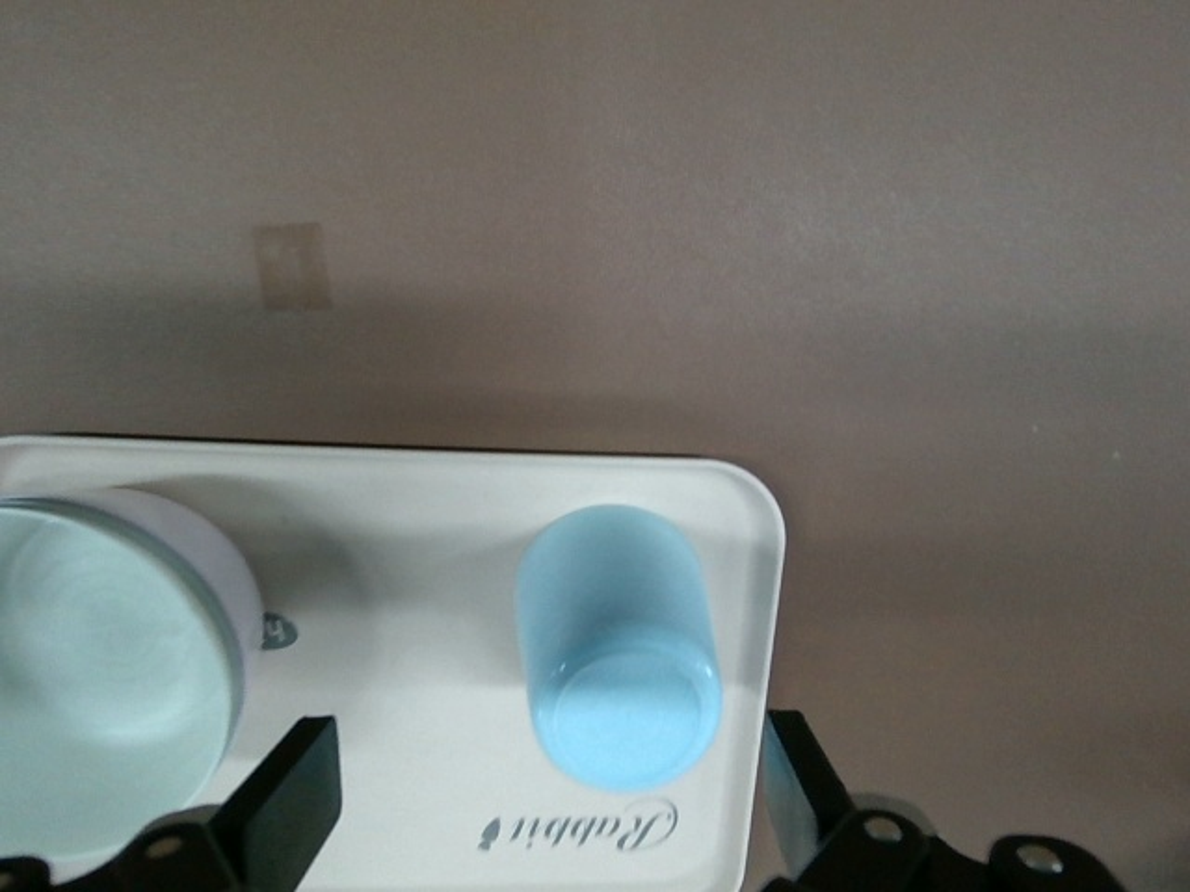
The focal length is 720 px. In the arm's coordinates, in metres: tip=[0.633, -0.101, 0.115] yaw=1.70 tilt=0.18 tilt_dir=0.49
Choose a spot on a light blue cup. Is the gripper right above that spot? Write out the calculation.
Light blue cup: at (614, 617)
Where the gripper would land: (554, 632)
Error right in the image ≈ 0.017 m
Error up in the image ≈ 0.005 m
Image right, in the arm's axes = (cos(yaw), sin(yaw)) = (cos(1.70), sin(1.70)) = (-0.129, 0.992)
Image up, in the arm's axes = (-sin(yaw), cos(yaw)) = (-0.992, -0.129)
Move = error right × image right + error up × image up = 0.017 × (-0.129, 0.992) + 0.005 × (-0.992, -0.129) = (-0.007, 0.016) m
Goal = tip + move = (0.633, -0.101) + (-0.007, 0.016) = (0.626, -0.085) m
Distance to move = √((-0.007)² + 0.016²) = 0.017 m
Lined up (within 0.02 m)? 0.017 < 0.02, so yes
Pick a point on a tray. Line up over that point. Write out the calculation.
Tray: at (382, 552)
Where the gripper would land: (554, 632)
Error right in the image ≈ -0.066 m
Error up in the image ≈ -0.003 m
Image right, in the arm's axes = (cos(yaw), sin(yaw)) = (cos(1.70), sin(1.70)) = (-0.129, 0.992)
Image up, in the arm's axes = (-sin(yaw), cos(yaw)) = (-0.992, -0.129)
Move = error right × image right + error up × image up = -0.066 × (-0.129, 0.992) + (-0.003) × (-0.992, -0.129) = (0.011, -0.065) m
Goal = tip + move = (0.633, -0.101) + (0.011, -0.065) = (0.644, -0.166) m
Distance to move = √(0.011² + (-0.065)²) = 0.066 m
Lined up already (within 0.02 m)? 0.066 ≥ 0.02, so no
